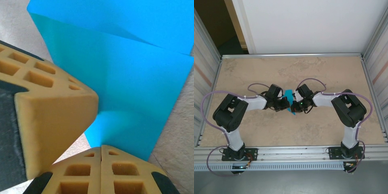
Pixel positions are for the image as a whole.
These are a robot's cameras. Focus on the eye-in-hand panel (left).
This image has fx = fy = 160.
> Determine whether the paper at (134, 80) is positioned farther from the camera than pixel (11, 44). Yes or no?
no
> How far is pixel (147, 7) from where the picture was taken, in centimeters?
roughly 6.2 cm
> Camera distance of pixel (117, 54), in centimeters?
roughly 7.2 cm
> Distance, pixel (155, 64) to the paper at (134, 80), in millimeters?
roughly 11 mm
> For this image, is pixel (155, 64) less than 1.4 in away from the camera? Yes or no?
no
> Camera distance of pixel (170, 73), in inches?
roughly 2.4 in
